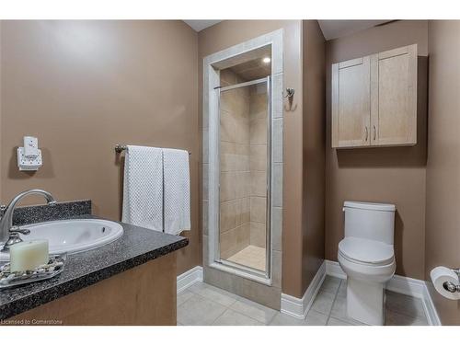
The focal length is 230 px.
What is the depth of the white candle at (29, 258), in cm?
62.1
